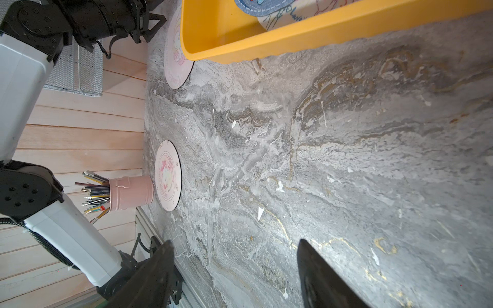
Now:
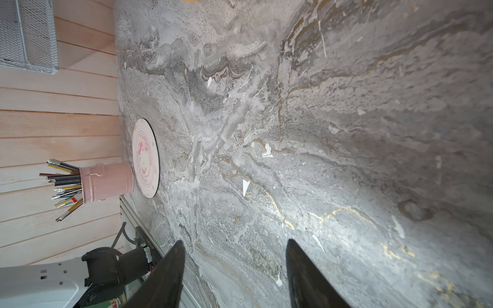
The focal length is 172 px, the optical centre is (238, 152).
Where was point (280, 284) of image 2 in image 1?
[286, 297]
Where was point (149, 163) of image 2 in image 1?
[171, 180]
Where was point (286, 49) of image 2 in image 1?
[297, 115]
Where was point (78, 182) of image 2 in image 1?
[108, 193]
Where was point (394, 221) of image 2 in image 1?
[372, 252]
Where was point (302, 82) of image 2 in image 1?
[309, 141]
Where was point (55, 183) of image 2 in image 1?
[91, 193]
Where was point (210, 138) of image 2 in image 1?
[231, 169]
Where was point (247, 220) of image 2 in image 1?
[260, 240]
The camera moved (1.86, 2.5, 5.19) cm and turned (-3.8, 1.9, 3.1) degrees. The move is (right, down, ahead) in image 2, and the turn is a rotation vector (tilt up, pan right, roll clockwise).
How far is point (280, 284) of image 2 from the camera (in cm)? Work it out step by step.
Same point in image 1: (286, 297)
Lens distortion: small, but non-square pixels can throw off triangulation
Depth by eye ≈ 17.6 cm
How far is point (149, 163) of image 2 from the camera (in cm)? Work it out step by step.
Same point in image 1: (171, 180)
Lens distortion: small
With the camera's turn undone = (171, 180) rotated by (3.8, -1.9, -3.1) degrees = (166, 172)
Shift in x = 166 − 149 = 17 px
Pixels from centre = 166 − 238 = -72 px
Depth = (focal length × move right − pixels from centre × move ahead) / shift = (172 × 1.86 − (-72) × 5.19) / 17 = (319.92 − (-373.68)) / 17 = 693.6 / 17 = 40.8 cm
